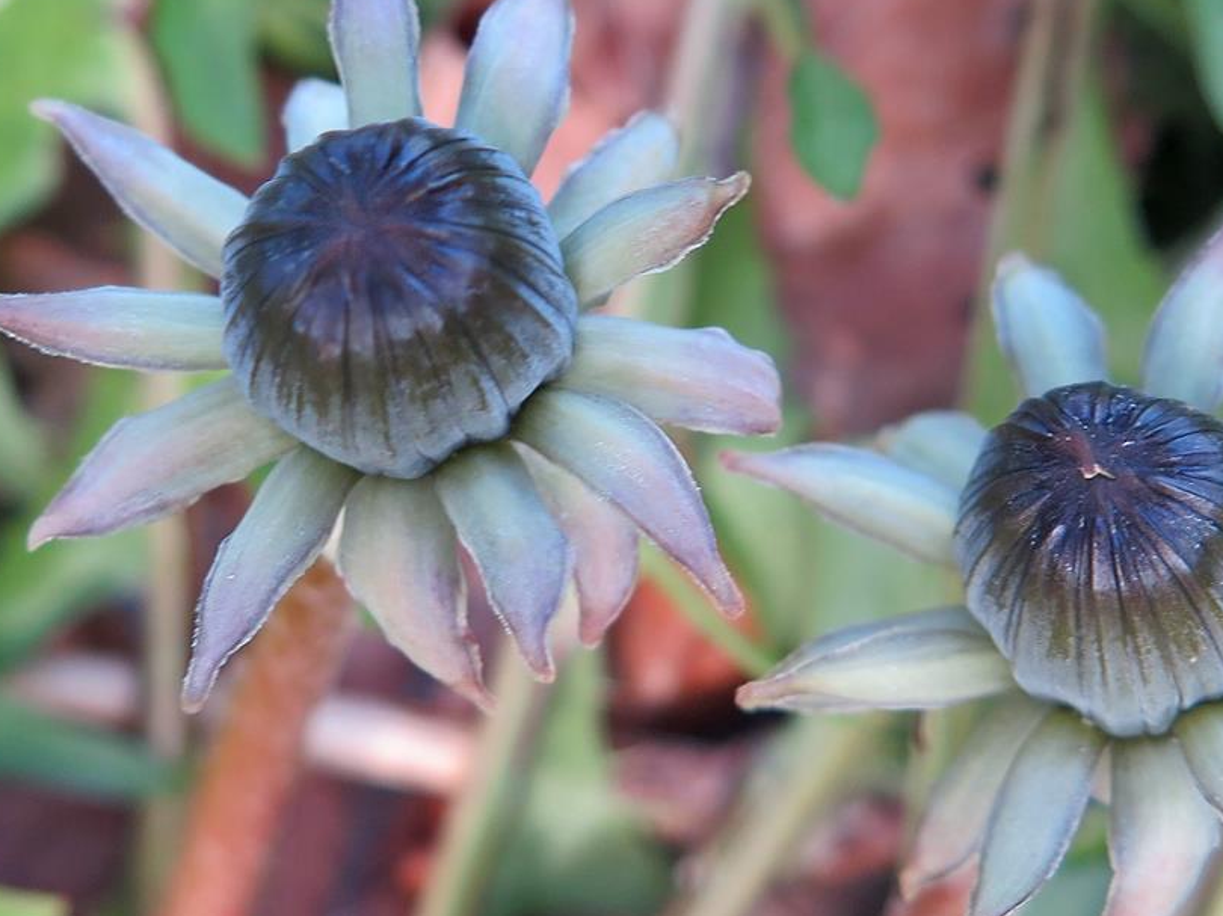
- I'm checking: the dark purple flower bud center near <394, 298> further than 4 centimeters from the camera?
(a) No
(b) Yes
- b
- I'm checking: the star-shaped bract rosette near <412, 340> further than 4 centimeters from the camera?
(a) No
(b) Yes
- b
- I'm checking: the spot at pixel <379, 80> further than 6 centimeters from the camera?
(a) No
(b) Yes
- b
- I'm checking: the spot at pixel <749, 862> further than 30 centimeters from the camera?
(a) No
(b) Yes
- a
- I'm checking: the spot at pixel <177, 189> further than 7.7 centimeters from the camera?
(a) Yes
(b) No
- a
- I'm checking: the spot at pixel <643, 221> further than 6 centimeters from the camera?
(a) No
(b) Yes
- b
